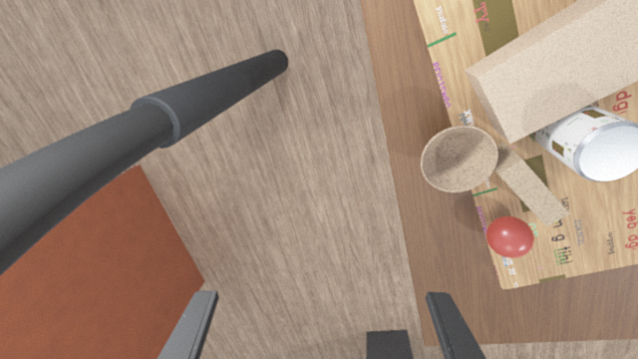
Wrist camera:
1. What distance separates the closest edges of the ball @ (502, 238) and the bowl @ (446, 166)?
9 centimeters
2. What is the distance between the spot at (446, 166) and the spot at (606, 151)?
18 centimeters
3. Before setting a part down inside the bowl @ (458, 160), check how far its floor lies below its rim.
5 centimeters
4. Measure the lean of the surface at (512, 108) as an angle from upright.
90°
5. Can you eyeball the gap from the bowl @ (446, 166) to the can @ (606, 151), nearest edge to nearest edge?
6 centimeters
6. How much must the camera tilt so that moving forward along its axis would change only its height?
29°
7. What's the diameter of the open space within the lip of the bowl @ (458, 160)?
10 centimeters
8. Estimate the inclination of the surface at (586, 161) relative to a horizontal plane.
0°
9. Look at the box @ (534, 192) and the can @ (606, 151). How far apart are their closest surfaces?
3 centimeters
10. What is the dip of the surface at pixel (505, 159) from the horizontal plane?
90°
